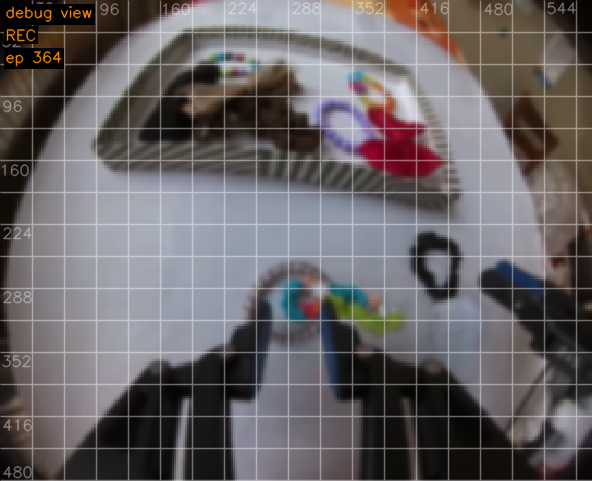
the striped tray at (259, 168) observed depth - 0.16 m
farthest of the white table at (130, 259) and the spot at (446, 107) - the spot at (446, 107)
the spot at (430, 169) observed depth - 0.18 m
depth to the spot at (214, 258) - 0.15 m
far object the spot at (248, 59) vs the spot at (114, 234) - the spot at (248, 59)
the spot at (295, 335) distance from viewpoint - 0.14 m
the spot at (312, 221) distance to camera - 0.17 m
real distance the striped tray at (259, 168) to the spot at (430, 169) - 0.15 m
